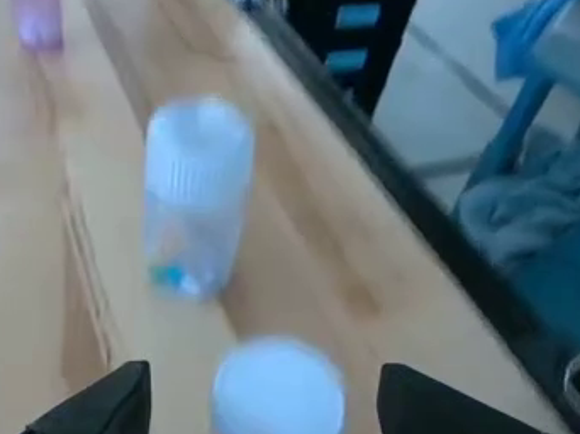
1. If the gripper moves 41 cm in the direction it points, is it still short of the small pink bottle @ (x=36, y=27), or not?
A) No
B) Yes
A
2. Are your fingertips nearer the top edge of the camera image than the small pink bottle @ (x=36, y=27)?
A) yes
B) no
B
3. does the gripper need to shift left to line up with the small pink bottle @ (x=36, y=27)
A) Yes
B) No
A
